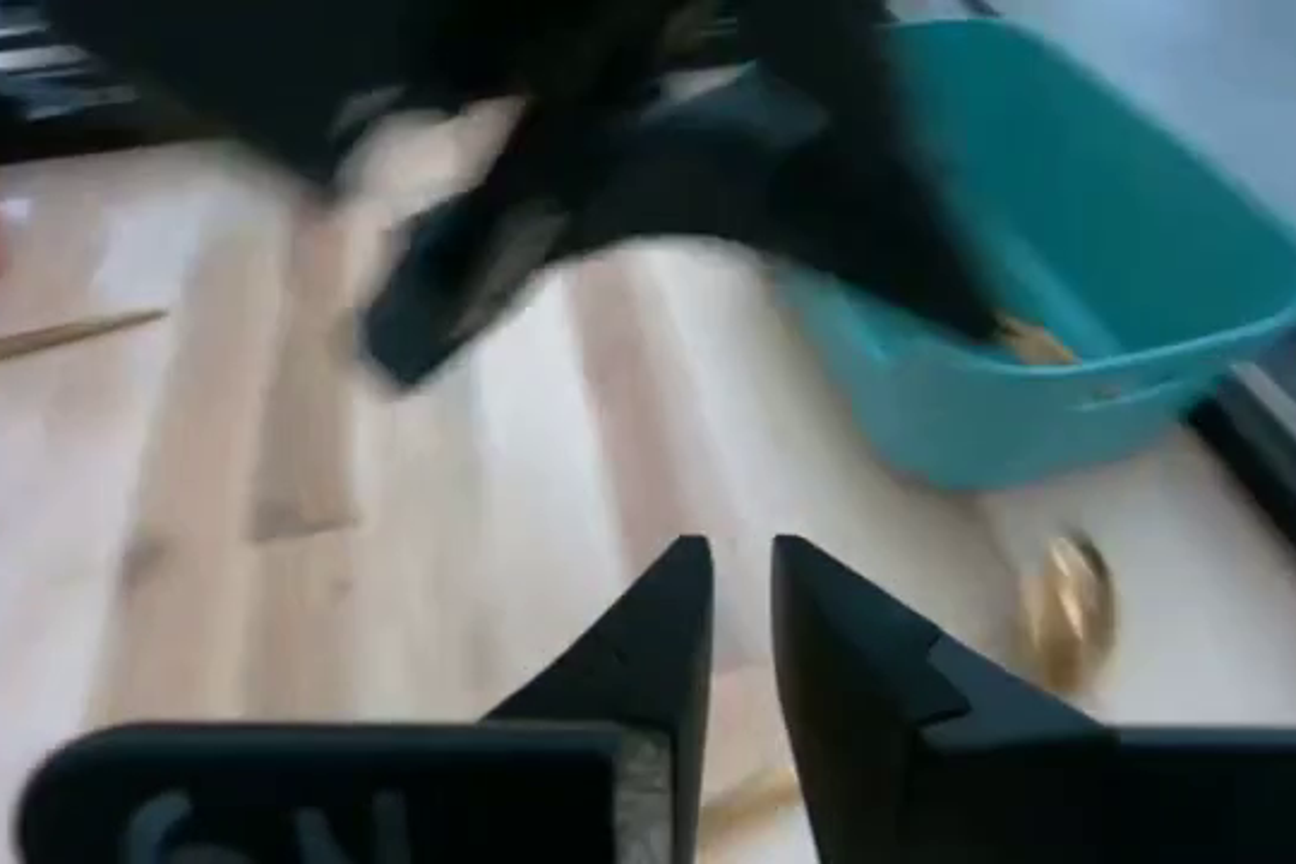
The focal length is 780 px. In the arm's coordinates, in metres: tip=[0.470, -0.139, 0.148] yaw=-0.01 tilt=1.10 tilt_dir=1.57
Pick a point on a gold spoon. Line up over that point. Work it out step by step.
Gold spoon: pixel (1066, 598)
Where the gripper would land: (722, 850)
Error right in the image ~ 0.117 m
Error up in the image ~ 0.074 m
Image right, in the arm's axes = (cos(yaw), sin(yaw)) = (cos(-0.01), sin(-0.01)) = (1.000, -0.010)
Image up, in the arm's axes = (-sin(yaw), cos(yaw)) = (0.010, 1.000)
Move = error right * image right + error up * image up = 0.117 * (1.000, -0.010) + 0.074 * (0.010, 1.000) = (0.118, 0.073) m
Goal = tip + move = (0.470, -0.139) + (0.118, 0.073) = (0.588, -0.066) m
Distance to move = sqrt(0.118**2 + 0.073**2) = 0.139 m
Already lined up (within 0.02 m)? 0.139 >= 0.02, so no
